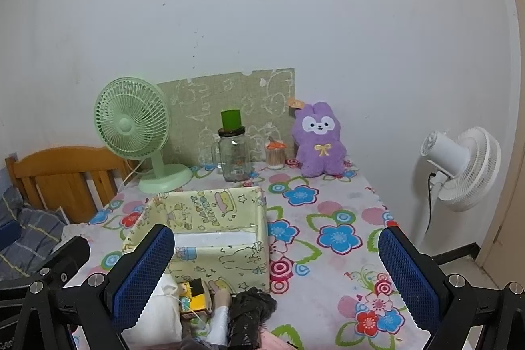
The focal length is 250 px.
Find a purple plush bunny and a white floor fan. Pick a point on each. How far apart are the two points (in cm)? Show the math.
Purple plush bunny: pixel (320, 139), depth ≈ 65.1 cm
White floor fan: pixel (462, 169), depth ≈ 60.9 cm
Difference across the image ≈ 47.2 cm
Depth difference = 65.1 − 60.9 = 4.2 cm
Straight-line distance = √(difference across the image² + depth difference²) = √(47.2² + 4.2²) = 47.4 cm
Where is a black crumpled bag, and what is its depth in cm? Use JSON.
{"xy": [248, 319], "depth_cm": 23.4}
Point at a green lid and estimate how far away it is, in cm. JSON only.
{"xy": [231, 119], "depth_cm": 61.9}
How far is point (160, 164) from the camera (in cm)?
66.8
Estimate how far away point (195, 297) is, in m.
0.26
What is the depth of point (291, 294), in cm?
31.1
